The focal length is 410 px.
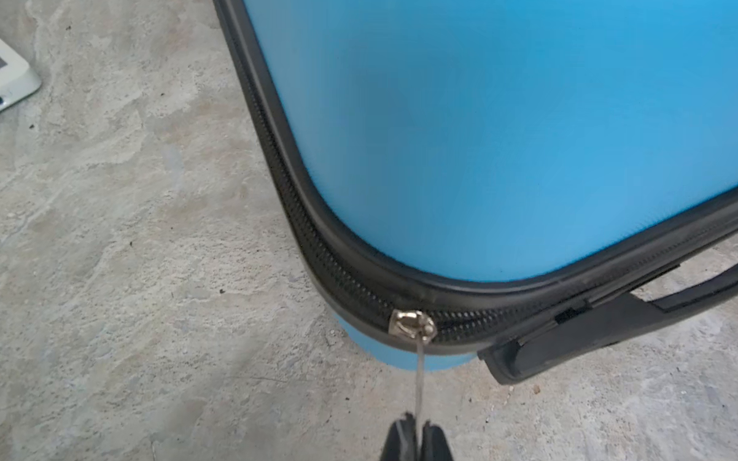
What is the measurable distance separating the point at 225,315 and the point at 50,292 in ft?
0.290

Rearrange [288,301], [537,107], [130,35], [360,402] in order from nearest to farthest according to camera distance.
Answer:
[537,107] < [360,402] < [288,301] < [130,35]

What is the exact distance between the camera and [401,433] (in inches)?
3.31

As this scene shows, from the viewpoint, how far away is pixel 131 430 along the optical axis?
196 millimetres

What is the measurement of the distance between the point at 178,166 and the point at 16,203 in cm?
8.5

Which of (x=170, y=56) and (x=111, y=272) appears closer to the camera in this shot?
(x=111, y=272)

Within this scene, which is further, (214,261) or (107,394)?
(214,261)

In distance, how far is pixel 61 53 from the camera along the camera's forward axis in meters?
0.310

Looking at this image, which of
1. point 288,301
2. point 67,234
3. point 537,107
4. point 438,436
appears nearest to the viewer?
point 537,107

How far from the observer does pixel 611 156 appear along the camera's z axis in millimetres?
63

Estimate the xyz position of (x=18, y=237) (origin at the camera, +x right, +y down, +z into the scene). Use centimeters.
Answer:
(-18.6, 0.2, 24.1)

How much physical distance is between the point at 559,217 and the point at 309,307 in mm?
162

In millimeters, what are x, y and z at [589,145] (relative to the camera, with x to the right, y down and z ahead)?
(34, -12, 60)

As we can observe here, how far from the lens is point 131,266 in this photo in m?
0.232

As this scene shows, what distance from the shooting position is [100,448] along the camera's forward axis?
19.3cm

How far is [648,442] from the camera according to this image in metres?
0.187

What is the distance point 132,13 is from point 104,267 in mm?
208

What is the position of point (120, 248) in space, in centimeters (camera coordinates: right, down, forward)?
(-13.2, 0.8, 23.7)

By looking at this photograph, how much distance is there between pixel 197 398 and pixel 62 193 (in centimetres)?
14.3

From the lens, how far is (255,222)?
0.243 metres

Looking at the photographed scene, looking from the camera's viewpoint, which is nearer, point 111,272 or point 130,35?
point 111,272

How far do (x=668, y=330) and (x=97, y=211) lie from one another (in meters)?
0.320

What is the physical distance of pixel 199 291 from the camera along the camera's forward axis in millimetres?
224
